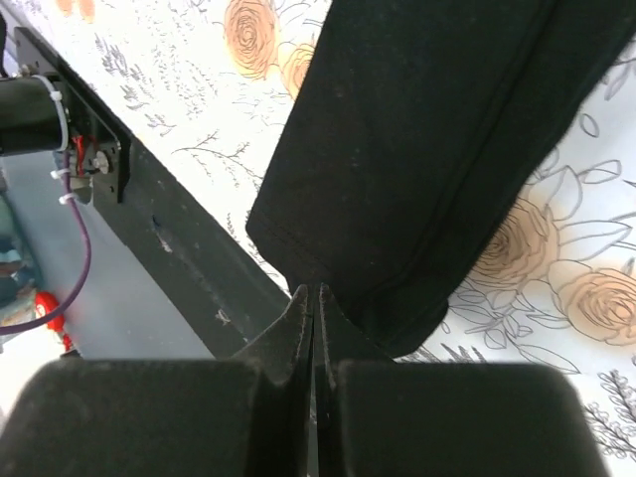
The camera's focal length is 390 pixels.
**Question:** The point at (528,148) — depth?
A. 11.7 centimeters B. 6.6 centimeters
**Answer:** A

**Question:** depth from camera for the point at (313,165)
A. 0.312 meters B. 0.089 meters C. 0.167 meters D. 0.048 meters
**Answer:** C

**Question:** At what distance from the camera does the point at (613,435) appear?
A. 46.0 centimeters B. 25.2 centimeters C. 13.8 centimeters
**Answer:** C

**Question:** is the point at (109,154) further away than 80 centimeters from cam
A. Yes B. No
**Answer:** B

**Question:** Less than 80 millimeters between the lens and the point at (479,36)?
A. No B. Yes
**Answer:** A

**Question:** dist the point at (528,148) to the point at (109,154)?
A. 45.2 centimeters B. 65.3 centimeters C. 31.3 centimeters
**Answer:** C

